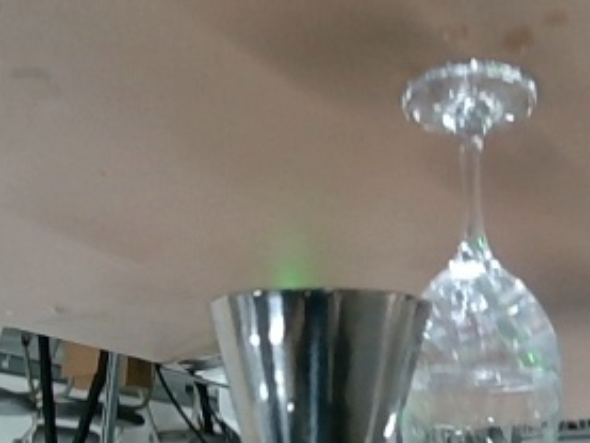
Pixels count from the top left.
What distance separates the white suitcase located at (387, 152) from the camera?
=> There isn't a white suitcase in this view.
How far off is the spot at pixel (280, 337) from the spot at pixel (192, 99)?
=> 12.7 inches
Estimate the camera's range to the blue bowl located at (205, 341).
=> I can't find the blue bowl in this picture.
Check: the shiny cone-shaped metal cup located at (316, 397) nearer than 3 inches to camera?
=> no
Let me know whether the spot at pixel (135, 329) is farther from the camera than 22 inches.
=> yes
